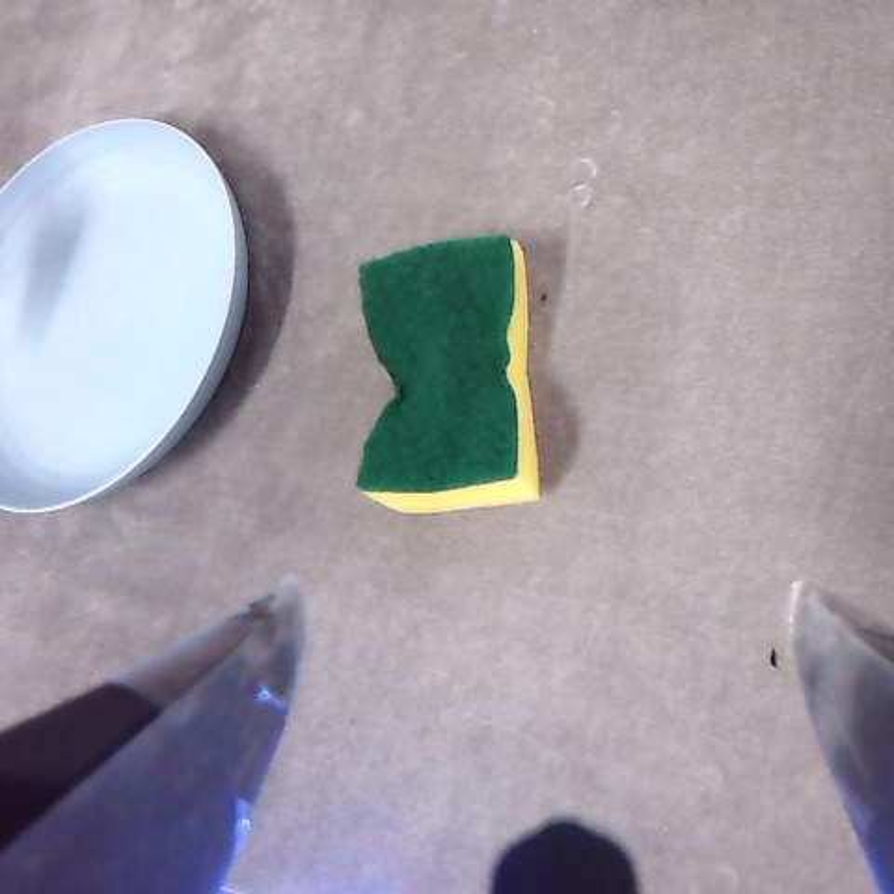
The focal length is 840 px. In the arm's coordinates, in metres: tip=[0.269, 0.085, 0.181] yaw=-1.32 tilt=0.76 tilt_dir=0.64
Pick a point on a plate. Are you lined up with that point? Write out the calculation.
Plate: pixel (92, 330)
Going straight down, the gripper lands at: (716, 672)
Offset right in the image ≈ -0.304 m
Offset up in the image ≈ 0.170 m
Image right, in the arm's axes = (cos(yaw), sin(yaw)) = (cos(-1.32), sin(-1.32)) = (0.248, -0.969)
Image up, in the arm's axes = (-sin(yaw), cos(yaw)) = (0.969, 0.248)
Move = offset right · image right + offset up · image up = -0.304 · (0.248, -0.969) + 0.170 · (0.969, 0.248) = (0.089, 0.337) m
Goal = tip + move = (0.269, 0.085) + (0.089, 0.337) = (0.358, 0.422) m
Distance to move = √(0.089² + 0.337²) = 0.349 m
Lined up (within 0.02 m)? 0.349 ≥ 0.02, so no
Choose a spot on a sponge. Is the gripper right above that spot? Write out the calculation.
Sponge: pixel (451, 446)
Going straight down, the gripper lands at: (716, 672)
Offset right in the image ≈ -0.086 m
Offset up in the image ≈ 0.078 m
Image right, in the arm's axes = (cos(yaw), sin(yaw)) = (cos(-1.32), sin(-1.32)) = (0.248, -0.969)
Image up, in the arm's axes = (-sin(yaw), cos(yaw)) = (0.969, 0.248)
Move = offset right · image right + offset up · image up = -0.086 · (0.248, -0.969) + 0.078 · (0.969, 0.248) = (0.054, 0.103) m
Goal = tip + move = (0.269, 0.085) + (0.054, 0.103) = (0.323, 0.188) m
Distance to move = √(0.054² + 0.103²) = 0.116 m
Lined up (within 0.02 m)? 0.116 ≥ 0.02, so no
